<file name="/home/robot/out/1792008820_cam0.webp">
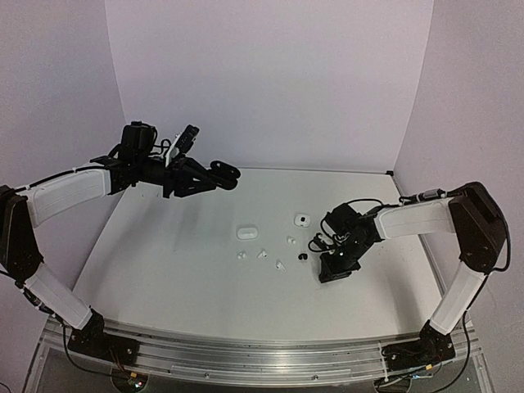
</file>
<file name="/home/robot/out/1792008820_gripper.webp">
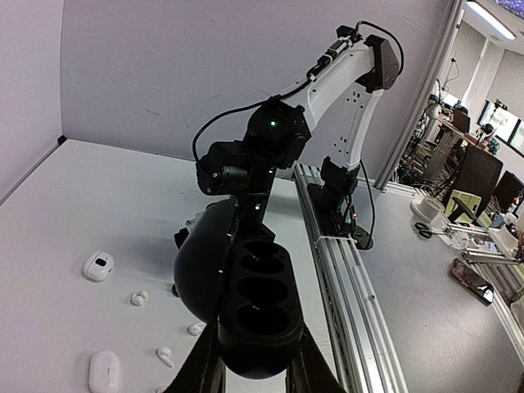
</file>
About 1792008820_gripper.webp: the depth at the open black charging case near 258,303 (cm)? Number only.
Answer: 7.5
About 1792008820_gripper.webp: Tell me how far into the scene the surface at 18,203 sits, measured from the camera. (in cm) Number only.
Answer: 46.1
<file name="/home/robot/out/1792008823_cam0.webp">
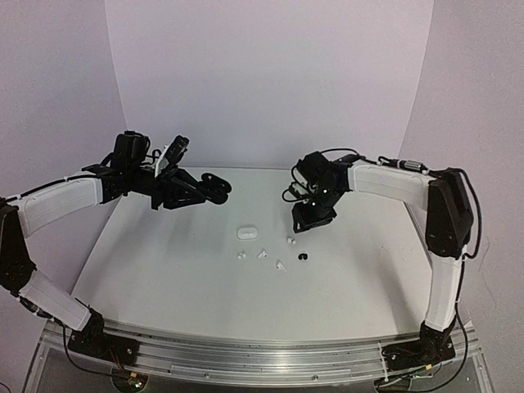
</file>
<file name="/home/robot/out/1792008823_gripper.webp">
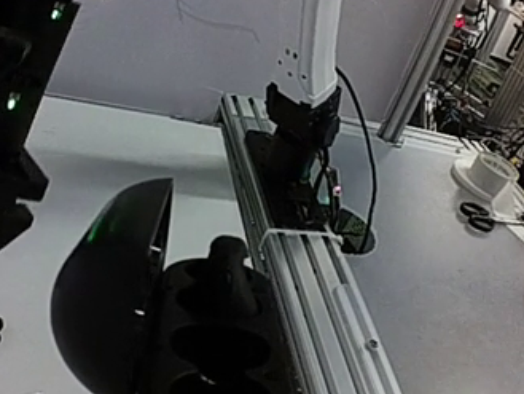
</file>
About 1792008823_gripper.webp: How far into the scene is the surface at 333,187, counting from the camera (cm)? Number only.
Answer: 71.7
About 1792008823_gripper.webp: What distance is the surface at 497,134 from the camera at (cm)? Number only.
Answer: 311.1
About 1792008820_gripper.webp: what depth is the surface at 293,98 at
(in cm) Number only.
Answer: 37.9
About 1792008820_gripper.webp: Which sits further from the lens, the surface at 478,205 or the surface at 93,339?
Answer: surface at 478,205
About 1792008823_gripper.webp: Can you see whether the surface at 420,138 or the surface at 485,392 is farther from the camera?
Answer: surface at 420,138
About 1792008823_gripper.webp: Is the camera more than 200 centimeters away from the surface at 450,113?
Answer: yes
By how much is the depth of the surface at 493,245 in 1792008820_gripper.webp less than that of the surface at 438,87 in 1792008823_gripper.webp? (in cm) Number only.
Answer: 228.7
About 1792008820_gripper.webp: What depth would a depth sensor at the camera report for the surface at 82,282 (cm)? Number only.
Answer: 38.1
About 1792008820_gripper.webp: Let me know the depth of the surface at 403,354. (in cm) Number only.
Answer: 39.0
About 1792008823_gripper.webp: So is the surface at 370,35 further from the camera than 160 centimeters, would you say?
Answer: no
